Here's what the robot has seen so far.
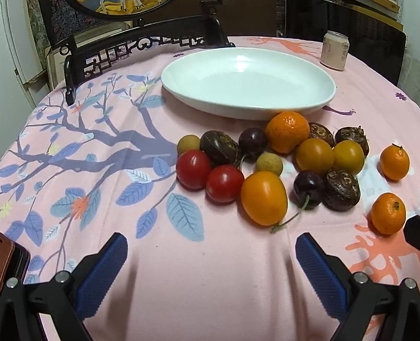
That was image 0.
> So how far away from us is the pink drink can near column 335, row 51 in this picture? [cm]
34.6
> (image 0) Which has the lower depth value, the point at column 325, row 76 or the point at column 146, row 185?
point at column 146, row 185
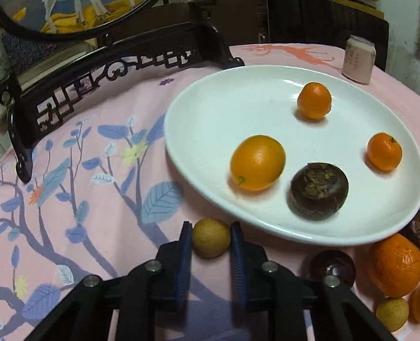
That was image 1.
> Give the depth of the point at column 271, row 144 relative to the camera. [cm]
13.1
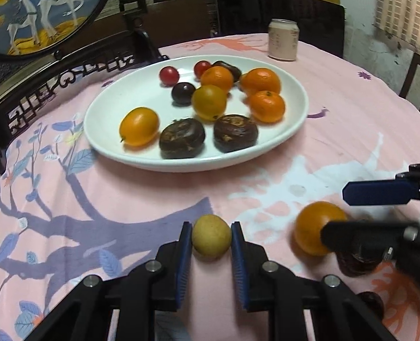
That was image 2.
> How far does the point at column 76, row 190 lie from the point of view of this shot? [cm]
16.1
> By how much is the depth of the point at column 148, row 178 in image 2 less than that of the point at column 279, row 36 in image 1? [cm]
178.2
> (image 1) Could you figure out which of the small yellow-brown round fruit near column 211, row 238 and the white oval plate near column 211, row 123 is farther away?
white oval plate
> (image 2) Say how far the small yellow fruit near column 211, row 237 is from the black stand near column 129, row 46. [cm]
42.5
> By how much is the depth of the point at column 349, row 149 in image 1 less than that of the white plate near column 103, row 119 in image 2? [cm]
4.6
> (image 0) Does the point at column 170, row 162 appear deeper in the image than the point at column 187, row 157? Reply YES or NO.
YES
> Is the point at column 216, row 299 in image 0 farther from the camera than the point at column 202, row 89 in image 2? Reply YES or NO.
NO
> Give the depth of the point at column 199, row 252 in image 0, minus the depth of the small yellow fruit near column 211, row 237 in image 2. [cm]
3.4
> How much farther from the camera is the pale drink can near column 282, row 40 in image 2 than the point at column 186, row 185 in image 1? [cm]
18.2
